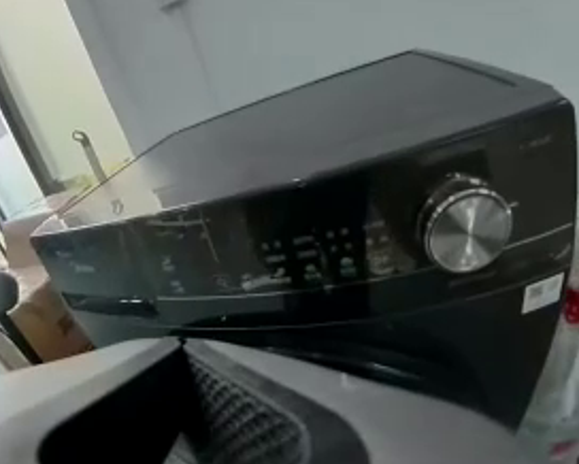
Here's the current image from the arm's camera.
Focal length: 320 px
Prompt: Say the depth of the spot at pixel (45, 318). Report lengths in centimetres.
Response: Around 99.4 cm.

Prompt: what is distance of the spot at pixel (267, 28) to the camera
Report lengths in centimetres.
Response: Around 79.1 cm.

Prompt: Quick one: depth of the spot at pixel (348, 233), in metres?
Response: Around 0.245 m.

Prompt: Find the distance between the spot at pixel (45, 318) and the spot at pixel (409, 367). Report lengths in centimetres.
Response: Around 125.0 cm.

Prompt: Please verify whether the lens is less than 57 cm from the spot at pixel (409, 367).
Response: Yes.

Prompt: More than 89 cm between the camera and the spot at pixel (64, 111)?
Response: Yes.

